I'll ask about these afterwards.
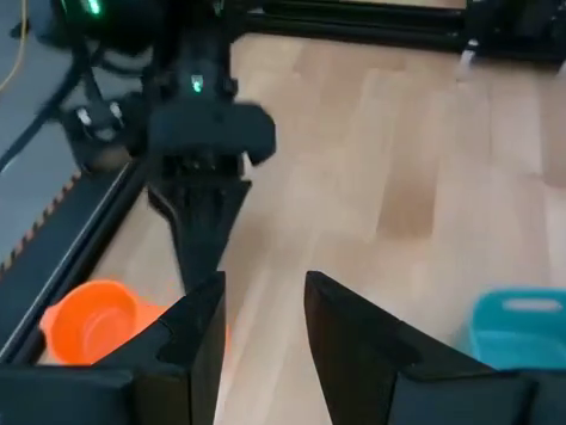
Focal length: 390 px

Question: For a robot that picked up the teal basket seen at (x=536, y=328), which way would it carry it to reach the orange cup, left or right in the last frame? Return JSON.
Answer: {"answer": "left"}

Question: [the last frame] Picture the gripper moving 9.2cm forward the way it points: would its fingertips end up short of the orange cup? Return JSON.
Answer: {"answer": true}

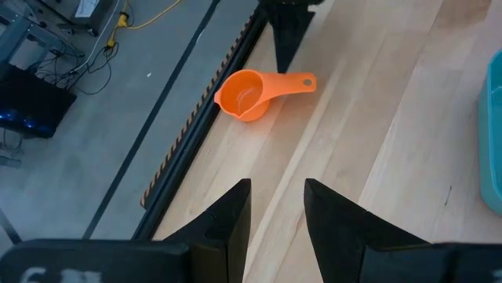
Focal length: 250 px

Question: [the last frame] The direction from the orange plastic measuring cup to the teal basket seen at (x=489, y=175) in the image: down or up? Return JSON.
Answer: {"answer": "down"}

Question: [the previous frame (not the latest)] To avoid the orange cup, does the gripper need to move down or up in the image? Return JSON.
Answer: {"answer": "up"}

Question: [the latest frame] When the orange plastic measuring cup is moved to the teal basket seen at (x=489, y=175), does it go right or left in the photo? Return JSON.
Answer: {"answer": "right"}

